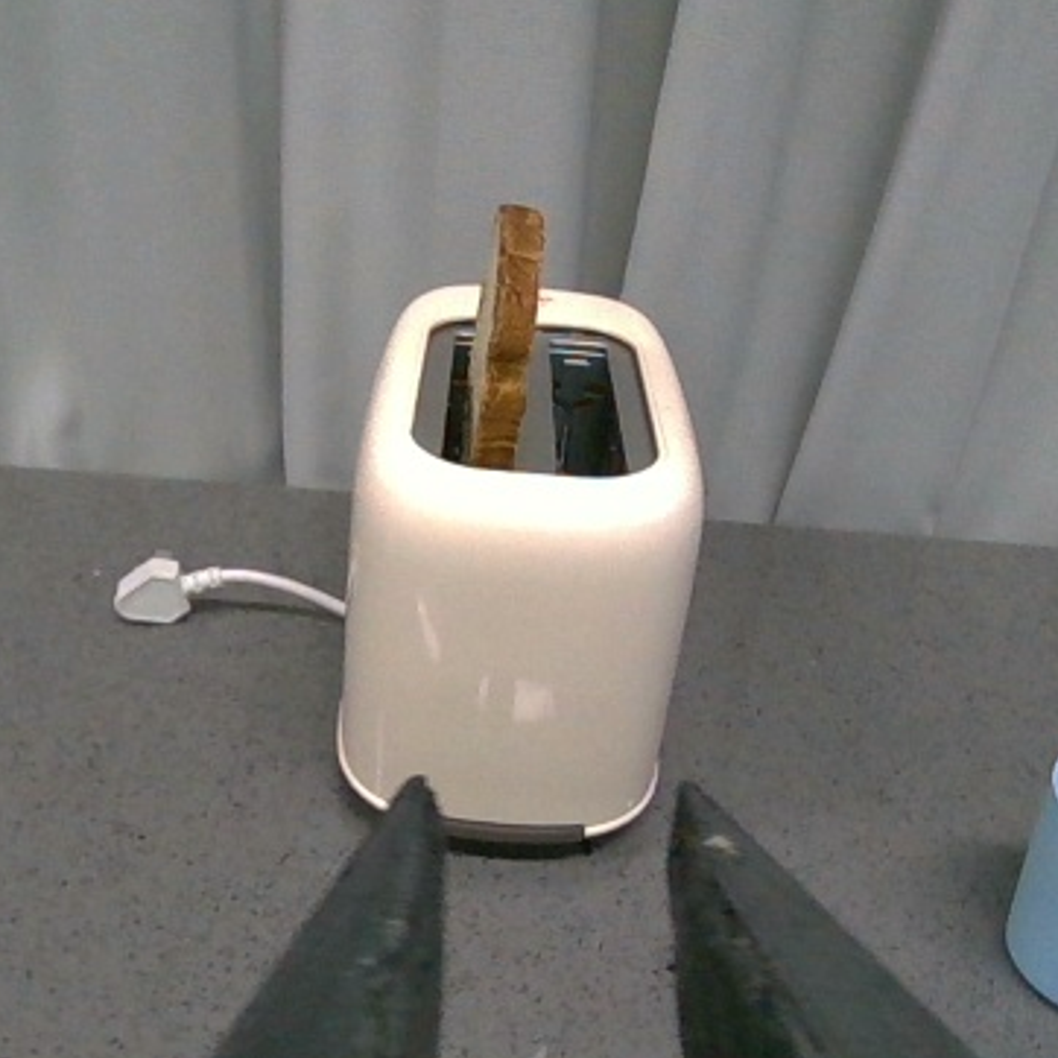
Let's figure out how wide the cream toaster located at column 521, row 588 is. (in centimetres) 12.2
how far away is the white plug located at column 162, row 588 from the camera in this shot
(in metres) 0.593
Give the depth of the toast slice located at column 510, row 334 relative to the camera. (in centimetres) 39.2
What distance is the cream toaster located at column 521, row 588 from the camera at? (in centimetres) 40.5
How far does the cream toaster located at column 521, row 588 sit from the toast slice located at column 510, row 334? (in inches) 3.4
